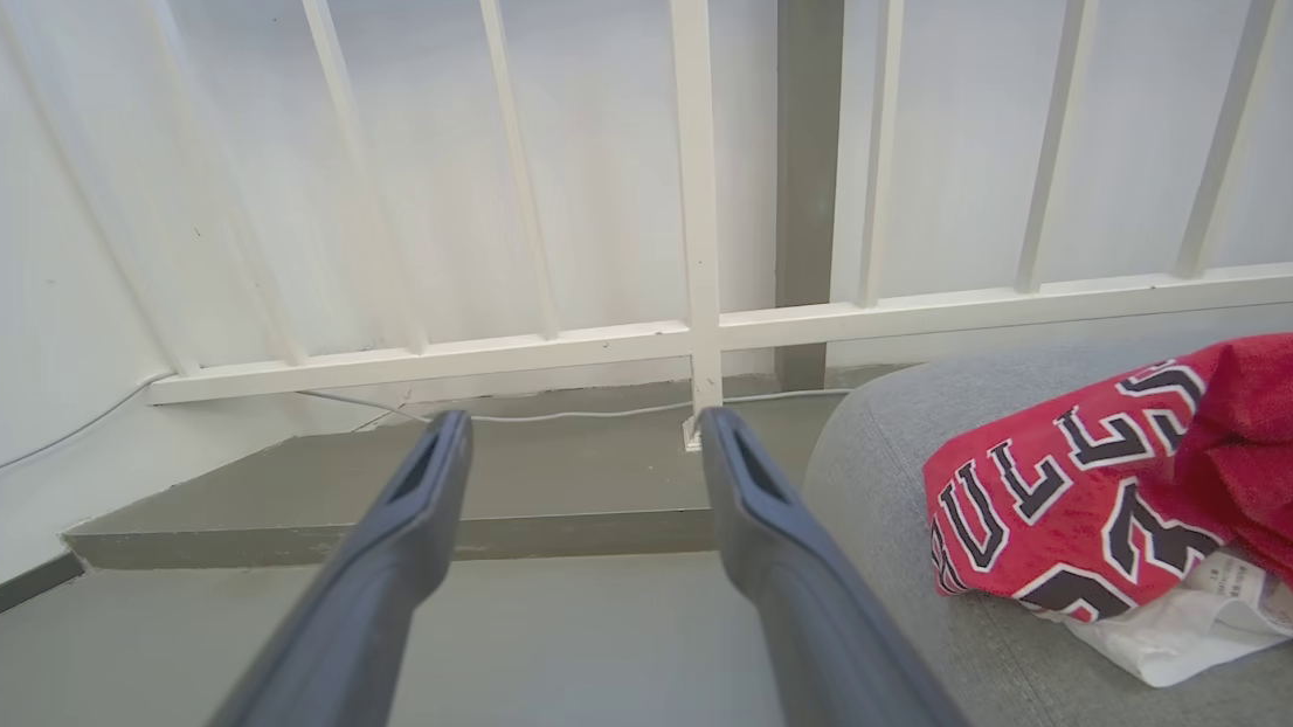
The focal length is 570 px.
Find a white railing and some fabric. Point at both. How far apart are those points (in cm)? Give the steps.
White railing: at (1035, 302), depth ≈ 67.5 cm
Fabric: at (1149, 468), depth ≈ 21.6 cm
Gap in the image plane ≈ 36.2 cm
Depth gap = 67.5 − 21.6 = 45.9 cm
Straight-line distance = √(gap in the image plane² + depth gap²) = √(36.2² + 45.9²) = 58.5 cm
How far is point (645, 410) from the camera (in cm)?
93.4
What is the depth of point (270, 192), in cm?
95.2
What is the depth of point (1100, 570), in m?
0.21
